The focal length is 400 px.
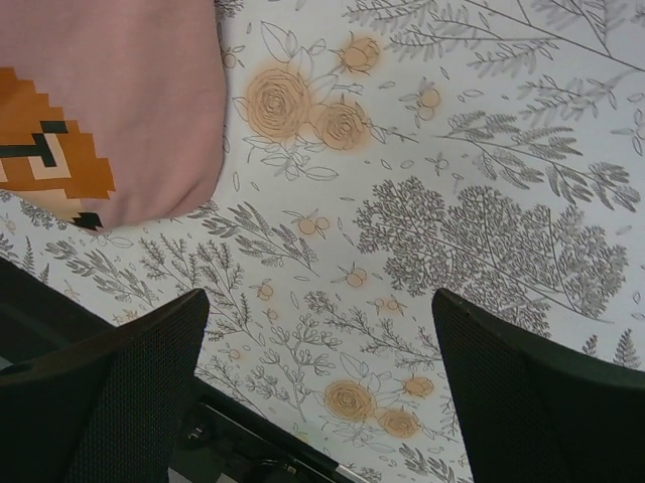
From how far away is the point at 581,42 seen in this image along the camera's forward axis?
188 mm

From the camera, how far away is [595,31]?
0.606 feet

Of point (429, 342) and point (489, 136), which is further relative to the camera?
point (429, 342)

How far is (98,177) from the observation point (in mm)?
237

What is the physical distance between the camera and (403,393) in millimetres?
288

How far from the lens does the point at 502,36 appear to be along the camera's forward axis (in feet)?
0.640

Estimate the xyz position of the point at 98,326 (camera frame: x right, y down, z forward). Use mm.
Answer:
(-198, 71, 347)

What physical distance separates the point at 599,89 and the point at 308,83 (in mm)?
149

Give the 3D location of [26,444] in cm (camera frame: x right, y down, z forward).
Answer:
(-4.6, 3.1, 6.0)

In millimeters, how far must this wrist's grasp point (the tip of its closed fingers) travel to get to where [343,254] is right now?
113

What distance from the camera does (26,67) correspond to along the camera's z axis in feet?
0.675

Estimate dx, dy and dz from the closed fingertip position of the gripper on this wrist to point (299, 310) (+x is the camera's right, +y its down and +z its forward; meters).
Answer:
(-0.015, 0.027, 0.136)

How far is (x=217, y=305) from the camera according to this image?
30.4 centimetres

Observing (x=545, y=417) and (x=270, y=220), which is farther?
(x=270, y=220)

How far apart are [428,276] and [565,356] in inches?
6.60

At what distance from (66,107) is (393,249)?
20.5 cm

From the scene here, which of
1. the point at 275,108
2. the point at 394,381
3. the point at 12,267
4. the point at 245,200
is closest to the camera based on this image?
the point at 275,108

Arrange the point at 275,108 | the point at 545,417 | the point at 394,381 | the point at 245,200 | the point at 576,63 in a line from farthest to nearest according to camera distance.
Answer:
the point at 394,381, the point at 245,200, the point at 275,108, the point at 576,63, the point at 545,417

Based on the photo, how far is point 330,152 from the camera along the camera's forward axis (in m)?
0.239

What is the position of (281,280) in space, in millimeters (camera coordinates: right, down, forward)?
(-29, 24, 280)

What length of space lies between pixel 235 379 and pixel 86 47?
0.253 meters

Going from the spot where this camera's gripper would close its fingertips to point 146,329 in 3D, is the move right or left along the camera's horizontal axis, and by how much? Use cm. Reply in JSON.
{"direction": "left", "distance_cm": 4.4}

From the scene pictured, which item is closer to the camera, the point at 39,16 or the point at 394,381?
the point at 39,16

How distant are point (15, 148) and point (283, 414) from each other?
264 millimetres

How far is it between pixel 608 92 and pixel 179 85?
0.222 meters

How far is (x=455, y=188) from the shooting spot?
0.745ft

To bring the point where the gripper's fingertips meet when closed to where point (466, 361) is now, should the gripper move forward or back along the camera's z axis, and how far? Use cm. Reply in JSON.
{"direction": "back", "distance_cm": 3.4}
